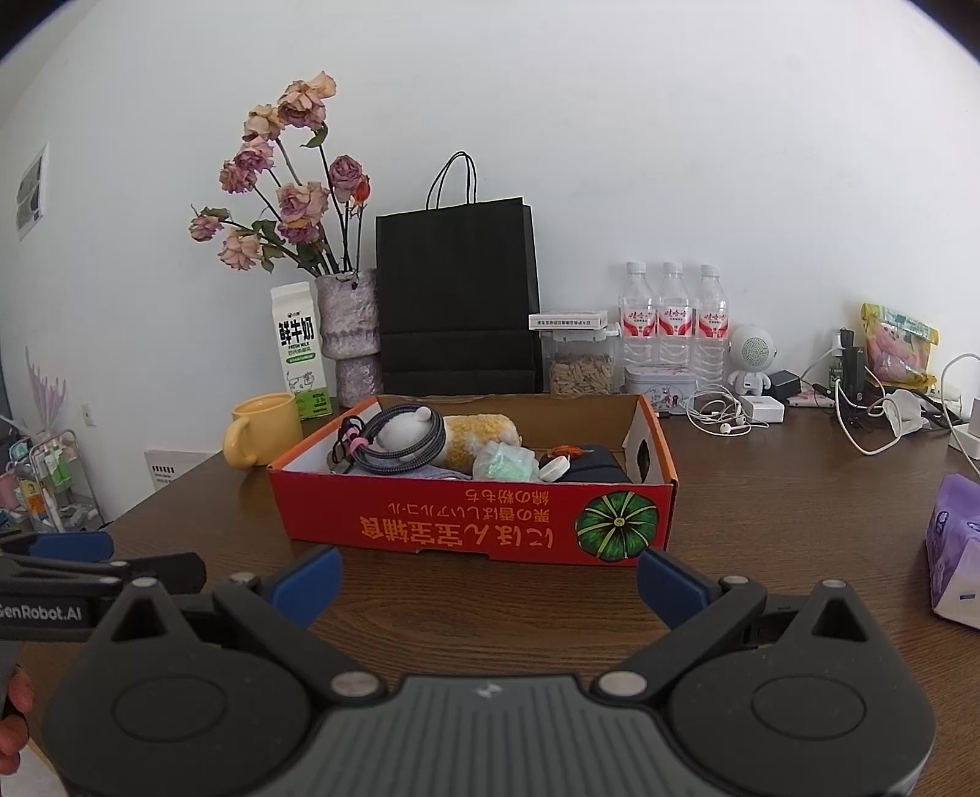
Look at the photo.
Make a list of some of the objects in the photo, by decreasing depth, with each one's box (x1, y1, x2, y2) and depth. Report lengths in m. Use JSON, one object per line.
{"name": "flower vase", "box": [315, 269, 382, 408], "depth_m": 0.722}
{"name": "milk carton", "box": [271, 281, 331, 419], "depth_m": 0.700}
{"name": "plastic water bottle", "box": [620, 261, 657, 366], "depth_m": 0.693}
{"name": "black paper bag", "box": [376, 153, 541, 395], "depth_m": 0.672}
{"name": "plastic water bottle", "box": [657, 262, 693, 368], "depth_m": 0.667}
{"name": "clear plastic container", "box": [529, 311, 621, 395], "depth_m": 0.665}
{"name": "plastic water bottle", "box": [693, 264, 729, 388], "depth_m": 0.658}
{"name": "yellow mug", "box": [222, 393, 303, 470], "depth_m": 0.542}
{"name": "coiled black cable", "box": [332, 403, 446, 475], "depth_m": 0.419}
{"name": "red cardboard box", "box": [269, 394, 677, 565], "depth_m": 0.316}

